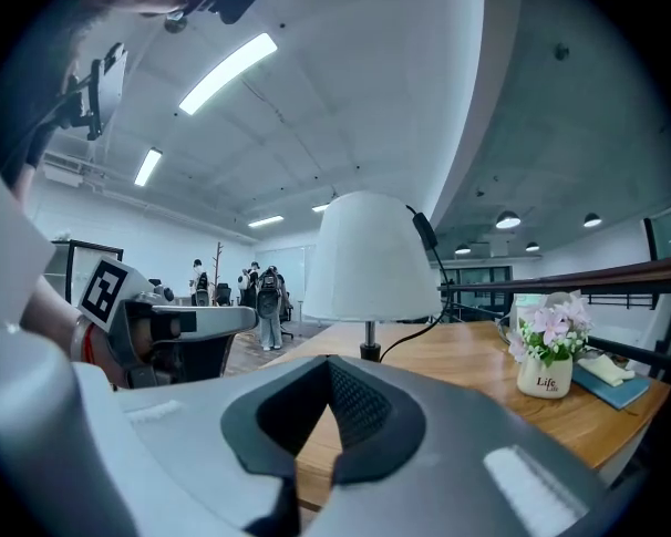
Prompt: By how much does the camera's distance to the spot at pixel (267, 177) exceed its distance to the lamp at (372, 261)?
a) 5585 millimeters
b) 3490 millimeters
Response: b) 3490 millimeters

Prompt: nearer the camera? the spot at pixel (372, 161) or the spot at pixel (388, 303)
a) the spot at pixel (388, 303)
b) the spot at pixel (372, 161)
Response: a) the spot at pixel (388, 303)

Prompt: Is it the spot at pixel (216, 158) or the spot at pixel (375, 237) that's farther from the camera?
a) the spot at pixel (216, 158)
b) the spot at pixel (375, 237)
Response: a) the spot at pixel (216, 158)

